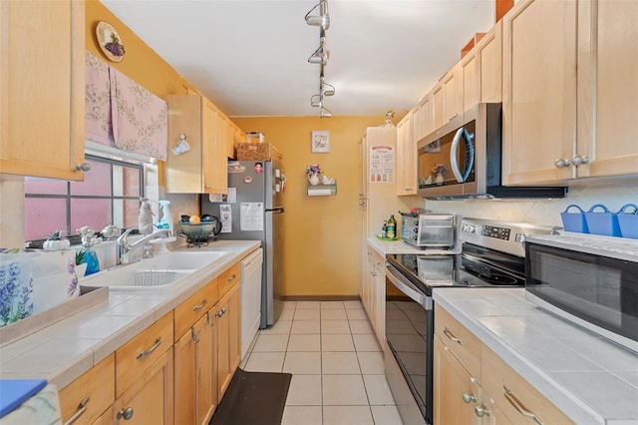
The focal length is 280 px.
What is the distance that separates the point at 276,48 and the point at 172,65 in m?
0.95

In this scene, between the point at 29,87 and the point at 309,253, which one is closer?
the point at 29,87

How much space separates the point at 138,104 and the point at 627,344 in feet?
8.30

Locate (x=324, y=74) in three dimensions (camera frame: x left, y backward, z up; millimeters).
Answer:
(-50, -2520, 1247)

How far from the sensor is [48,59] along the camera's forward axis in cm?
88

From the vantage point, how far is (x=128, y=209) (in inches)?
80.8

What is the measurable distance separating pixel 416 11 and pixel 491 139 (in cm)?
97

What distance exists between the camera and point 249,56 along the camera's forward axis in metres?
2.23

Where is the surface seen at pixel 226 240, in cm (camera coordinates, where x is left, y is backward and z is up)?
(94, -283, -29)

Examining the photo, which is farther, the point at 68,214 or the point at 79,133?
the point at 68,214

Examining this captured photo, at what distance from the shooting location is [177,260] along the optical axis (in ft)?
6.84

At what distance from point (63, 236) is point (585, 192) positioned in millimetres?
2557

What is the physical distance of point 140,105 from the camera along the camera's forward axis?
188 centimetres

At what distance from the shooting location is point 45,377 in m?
0.63

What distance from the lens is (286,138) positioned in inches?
146

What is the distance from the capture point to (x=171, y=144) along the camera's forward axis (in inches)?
88.7

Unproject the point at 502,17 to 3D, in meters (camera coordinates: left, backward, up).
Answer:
(-0.92, -1.39, 0.97)

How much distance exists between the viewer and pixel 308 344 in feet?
8.52

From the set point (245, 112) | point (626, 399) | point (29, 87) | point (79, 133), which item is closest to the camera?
point (626, 399)

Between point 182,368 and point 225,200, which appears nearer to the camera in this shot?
point 182,368

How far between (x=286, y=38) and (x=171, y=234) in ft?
5.77

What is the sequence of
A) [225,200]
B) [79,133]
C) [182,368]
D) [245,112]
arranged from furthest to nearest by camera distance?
[245,112] → [225,200] → [182,368] → [79,133]

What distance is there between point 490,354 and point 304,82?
2.58 metres
